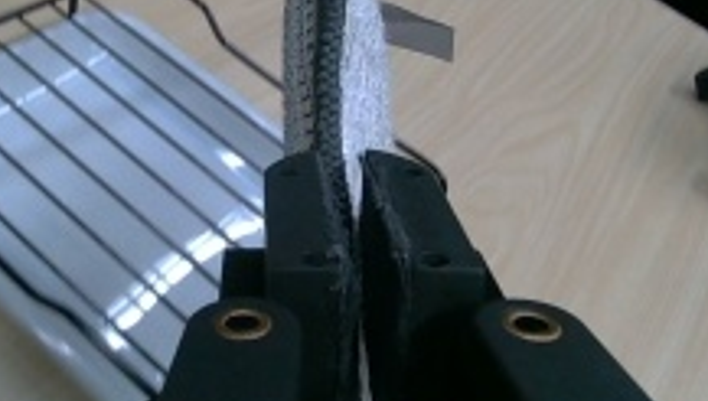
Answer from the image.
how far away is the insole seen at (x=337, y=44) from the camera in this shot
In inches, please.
I'd estimate 5.2 inches.
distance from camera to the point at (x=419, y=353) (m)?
0.081 meters, roughly.
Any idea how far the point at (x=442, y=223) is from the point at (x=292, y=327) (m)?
About 0.026 meters, straight-line.
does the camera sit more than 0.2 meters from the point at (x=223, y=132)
Yes
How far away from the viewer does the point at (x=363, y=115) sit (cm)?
The camera is 13.2 centimeters from the point at (x=363, y=115).
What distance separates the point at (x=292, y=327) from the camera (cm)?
Maybe 7.2 centimeters.
